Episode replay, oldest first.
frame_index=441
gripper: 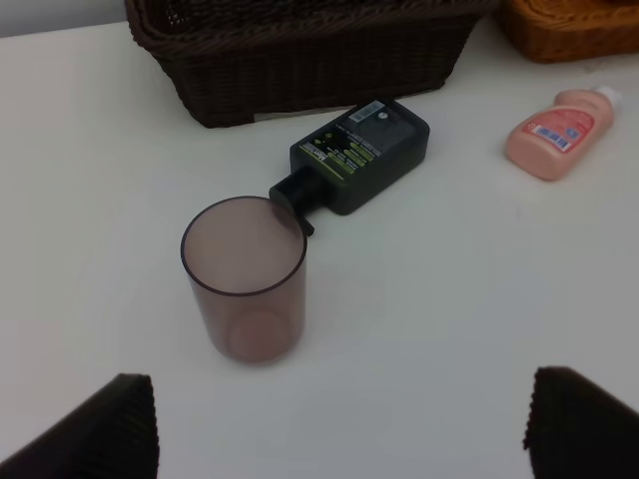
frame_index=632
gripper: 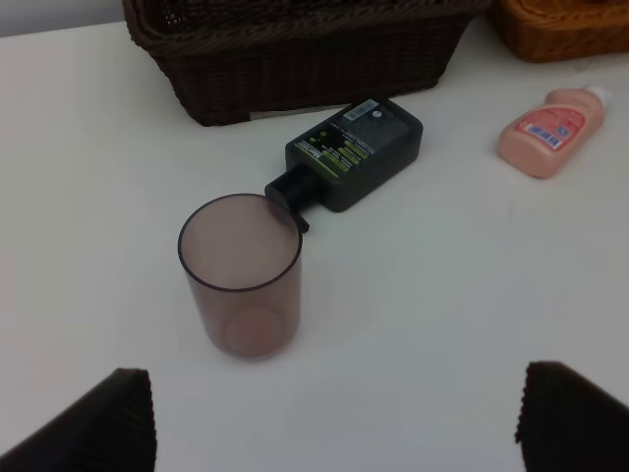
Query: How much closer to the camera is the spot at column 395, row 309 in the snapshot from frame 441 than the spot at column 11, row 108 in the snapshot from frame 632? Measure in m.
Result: 0.125 m
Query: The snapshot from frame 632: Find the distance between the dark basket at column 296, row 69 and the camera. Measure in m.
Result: ~0.496 m
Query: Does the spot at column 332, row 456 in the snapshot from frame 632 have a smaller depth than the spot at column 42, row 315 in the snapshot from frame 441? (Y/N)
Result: Y
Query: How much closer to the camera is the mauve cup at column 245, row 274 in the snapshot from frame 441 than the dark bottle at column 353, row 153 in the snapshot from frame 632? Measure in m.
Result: 0.068 m
